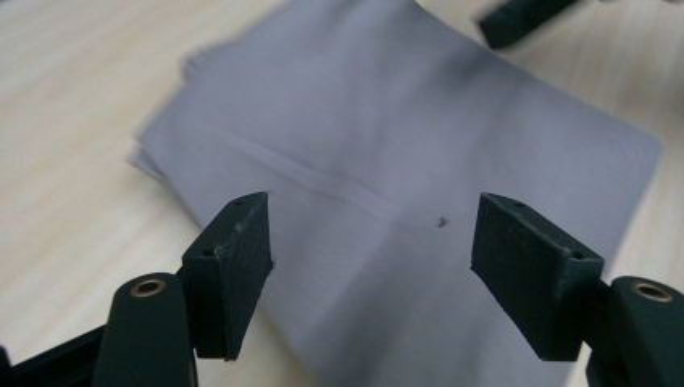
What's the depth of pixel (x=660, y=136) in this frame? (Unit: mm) The distance from the camera to pixel (x=660, y=136) is 230 millimeters.
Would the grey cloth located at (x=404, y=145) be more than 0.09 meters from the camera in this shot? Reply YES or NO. YES.
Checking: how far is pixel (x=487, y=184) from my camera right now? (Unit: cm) The z-distance from the camera to pixel (x=487, y=184) is 20.1 centimeters.
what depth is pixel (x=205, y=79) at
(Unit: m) From the lens, pixel (x=205, y=79) is about 0.205 meters away.
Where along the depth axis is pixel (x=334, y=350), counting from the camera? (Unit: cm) Pixel (x=334, y=350) sits 15.4 centimeters from the camera.
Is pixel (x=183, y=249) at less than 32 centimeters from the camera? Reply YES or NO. YES.
